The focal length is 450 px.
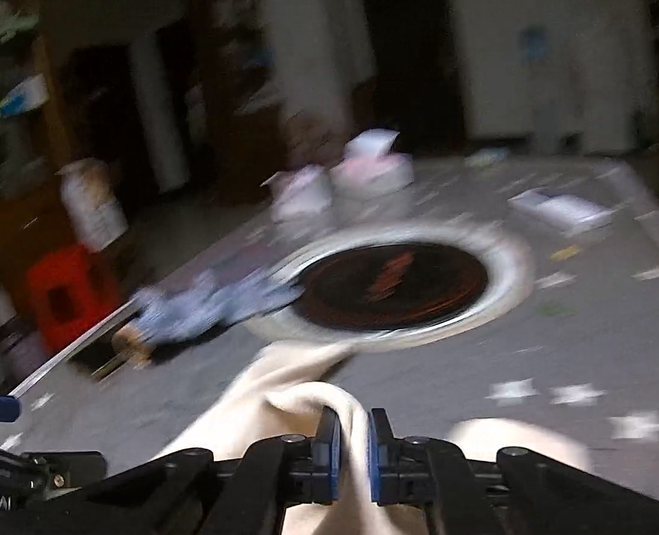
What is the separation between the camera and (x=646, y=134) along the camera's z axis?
3.466m

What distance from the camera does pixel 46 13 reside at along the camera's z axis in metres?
1.893

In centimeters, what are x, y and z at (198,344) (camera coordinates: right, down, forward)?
(-13.2, 7.5, 43.1)

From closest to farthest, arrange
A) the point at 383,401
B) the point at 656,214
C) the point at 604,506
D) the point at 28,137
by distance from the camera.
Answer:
the point at 604,506 → the point at 383,401 → the point at 656,214 → the point at 28,137

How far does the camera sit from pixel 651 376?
256 mm

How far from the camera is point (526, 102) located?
13.603 feet

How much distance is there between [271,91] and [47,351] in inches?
127.93

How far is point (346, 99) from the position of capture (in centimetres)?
427.3

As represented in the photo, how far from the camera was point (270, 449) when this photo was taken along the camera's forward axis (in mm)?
89

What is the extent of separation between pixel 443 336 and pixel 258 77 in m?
4.159

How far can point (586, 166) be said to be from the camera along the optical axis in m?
0.811

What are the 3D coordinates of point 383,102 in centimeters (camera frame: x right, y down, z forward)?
(57.0, -181.7, 466.1)

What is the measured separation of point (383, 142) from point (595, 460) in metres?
0.704

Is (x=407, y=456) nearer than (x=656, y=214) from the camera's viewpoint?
Yes

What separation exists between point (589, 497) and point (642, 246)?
0.510 m

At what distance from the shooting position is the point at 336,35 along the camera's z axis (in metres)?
4.048

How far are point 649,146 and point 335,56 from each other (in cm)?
321.8

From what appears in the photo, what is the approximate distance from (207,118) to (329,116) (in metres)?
1.157

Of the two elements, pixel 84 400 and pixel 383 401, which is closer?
pixel 383 401

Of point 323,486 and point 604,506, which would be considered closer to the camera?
point 604,506

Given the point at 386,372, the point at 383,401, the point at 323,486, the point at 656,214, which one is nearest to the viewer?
the point at 323,486

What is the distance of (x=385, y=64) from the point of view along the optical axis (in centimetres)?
450.9

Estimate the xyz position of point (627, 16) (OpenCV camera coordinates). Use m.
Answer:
(2.951, -2.664, 3.282)
